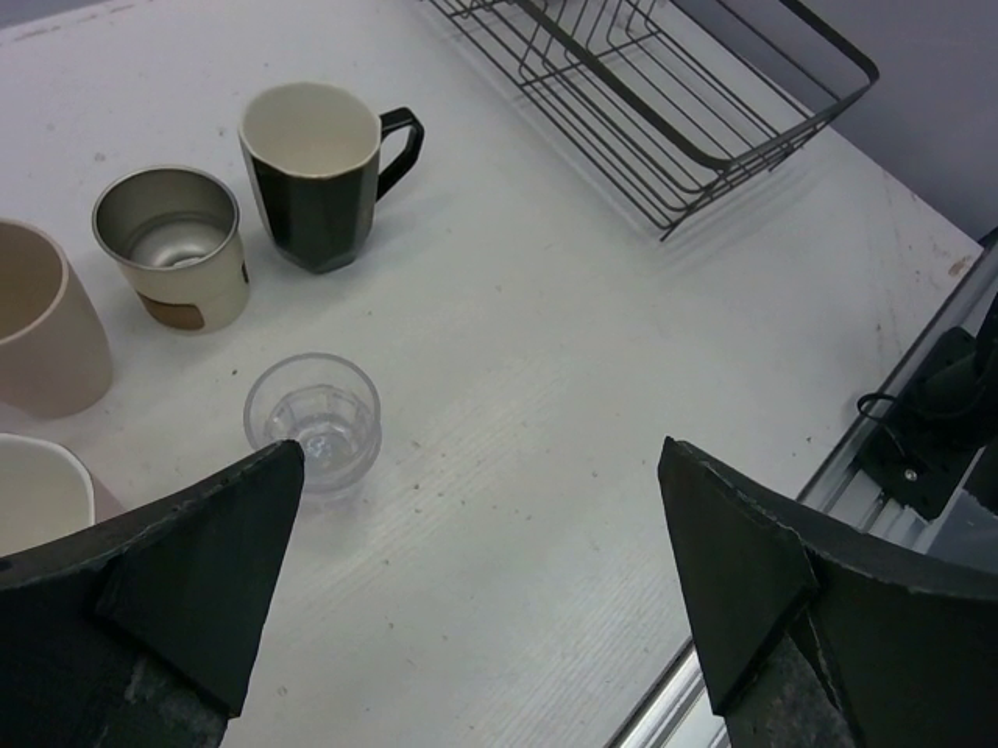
<question>width check, the metal cup at 164,218 vs 17 centimeters: is it wider
(a) Yes
(b) No</question>
<answer>b</answer>
<question>What's the z-distance of the metal cup at 164,218 from the camera?
(a) 39 centimeters
(b) 56 centimeters
(c) 82 centimeters
(d) 120 centimeters</question>
<answer>a</answer>
<question>If you measured straight from the dark handled mug at 309,136 to the metal cup at 164,218 with a ruler, what would you get?
(a) 20 centimeters
(b) 11 centimeters</question>
<answer>b</answer>
